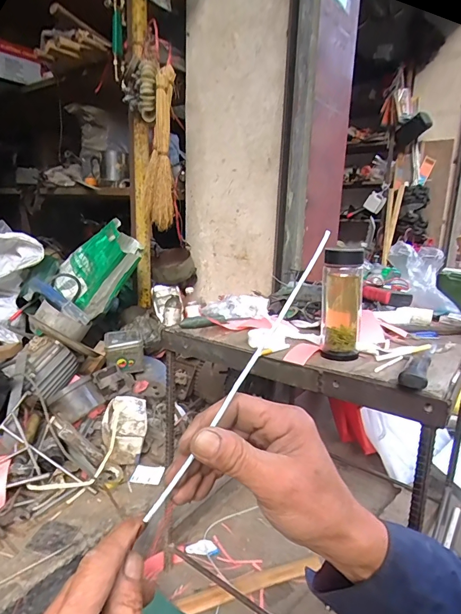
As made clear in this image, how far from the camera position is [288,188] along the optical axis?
1.289m

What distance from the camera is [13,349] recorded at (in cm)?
116.5

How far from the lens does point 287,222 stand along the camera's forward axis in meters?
1.276

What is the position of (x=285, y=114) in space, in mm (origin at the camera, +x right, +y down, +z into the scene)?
(194, -675, 1358)

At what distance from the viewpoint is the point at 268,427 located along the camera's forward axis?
0.867 ft

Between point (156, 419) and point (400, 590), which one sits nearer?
point (400, 590)

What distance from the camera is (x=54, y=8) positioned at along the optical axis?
1452 mm

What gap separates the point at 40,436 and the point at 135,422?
0.240 meters

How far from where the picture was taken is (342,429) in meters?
1.388

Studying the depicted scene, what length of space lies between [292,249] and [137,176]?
0.660 meters

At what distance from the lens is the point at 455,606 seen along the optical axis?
0.864 ft

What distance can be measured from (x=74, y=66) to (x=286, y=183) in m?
1.061

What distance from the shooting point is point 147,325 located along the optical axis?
4.541 feet

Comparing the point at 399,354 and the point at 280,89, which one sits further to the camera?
the point at 280,89

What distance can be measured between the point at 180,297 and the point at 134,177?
0.495m

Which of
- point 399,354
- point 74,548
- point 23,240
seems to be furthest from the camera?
point 23,240

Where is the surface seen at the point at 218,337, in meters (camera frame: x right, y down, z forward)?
(-0.025, 0.060, 0.770)

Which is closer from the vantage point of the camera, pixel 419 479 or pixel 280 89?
pixel 419 479

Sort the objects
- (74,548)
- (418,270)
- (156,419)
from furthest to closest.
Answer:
1. (156,419)
2. (418,270)
3. (74,548)

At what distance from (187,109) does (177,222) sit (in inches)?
19.39

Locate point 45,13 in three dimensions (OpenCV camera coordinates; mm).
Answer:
(-781, -1239, 1639)

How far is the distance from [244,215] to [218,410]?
1.262 meters

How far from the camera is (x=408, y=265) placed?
36.71 inches
